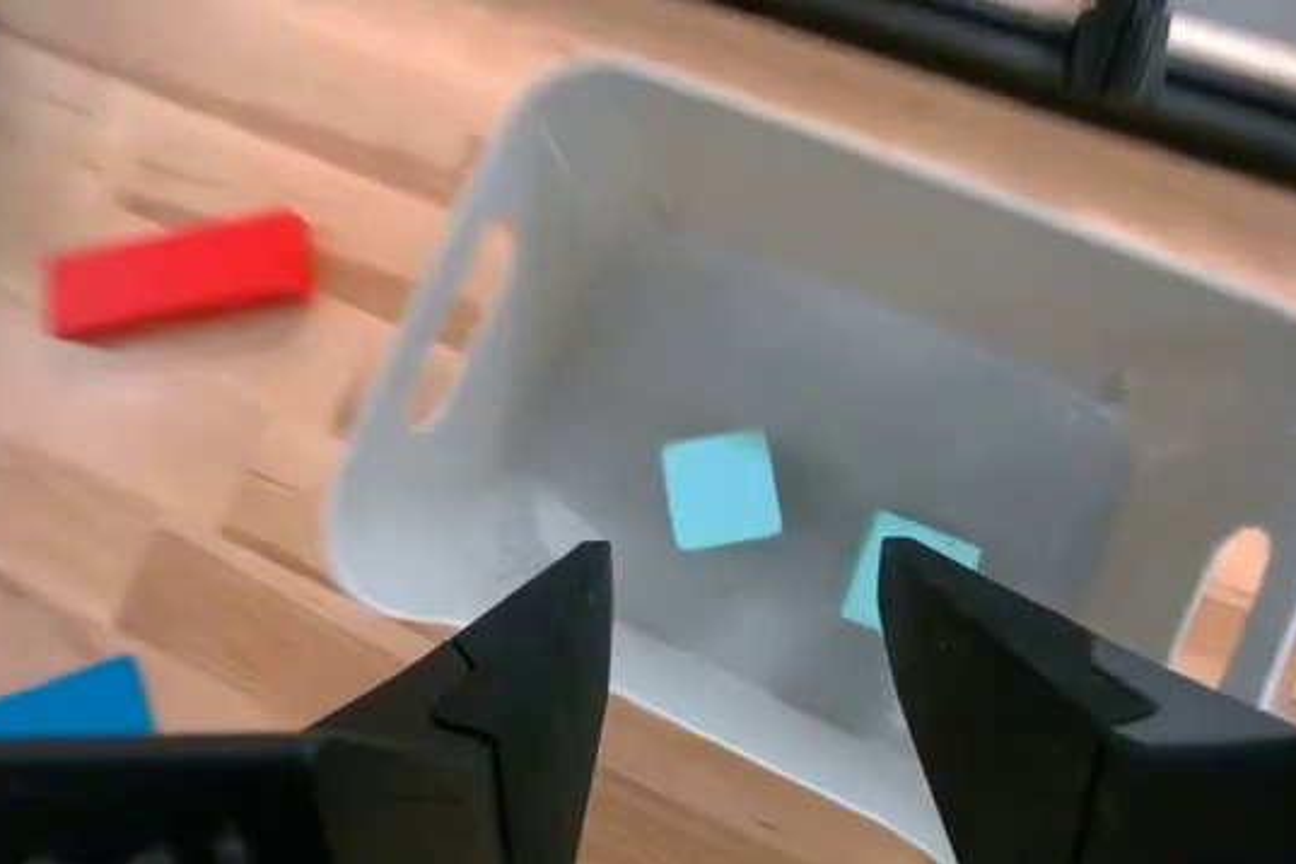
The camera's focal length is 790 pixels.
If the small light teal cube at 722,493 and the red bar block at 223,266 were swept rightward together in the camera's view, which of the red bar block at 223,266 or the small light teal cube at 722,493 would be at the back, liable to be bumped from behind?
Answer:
the red bar block
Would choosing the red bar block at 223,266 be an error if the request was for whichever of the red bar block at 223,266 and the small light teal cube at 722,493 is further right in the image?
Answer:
yes
